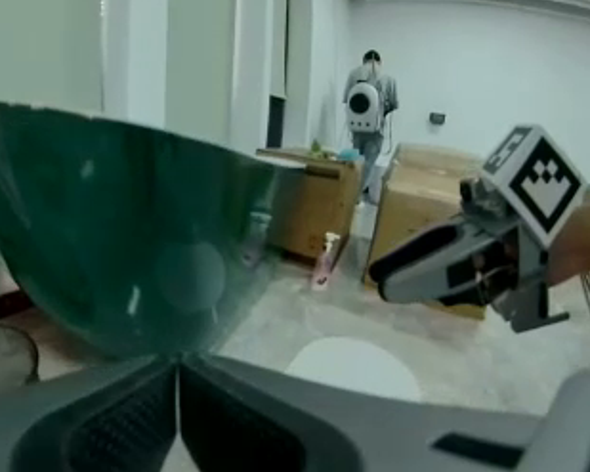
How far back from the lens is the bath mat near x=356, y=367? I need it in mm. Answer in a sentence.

The bath mat near x=356, y=367 has a depth from the camera of 873 mm.

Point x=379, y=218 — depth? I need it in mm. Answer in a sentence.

Looking through the camera, point x=379, y=218 is about 1312 mm away.

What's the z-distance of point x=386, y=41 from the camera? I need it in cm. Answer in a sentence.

From the lens, point x=386, y=41 is about 328.2 cm away.

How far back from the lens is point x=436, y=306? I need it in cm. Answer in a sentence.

The camera sees point x=436, y=306 at a depth of 131.7 cm.

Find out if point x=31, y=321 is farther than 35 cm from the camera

yes

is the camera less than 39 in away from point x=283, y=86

no

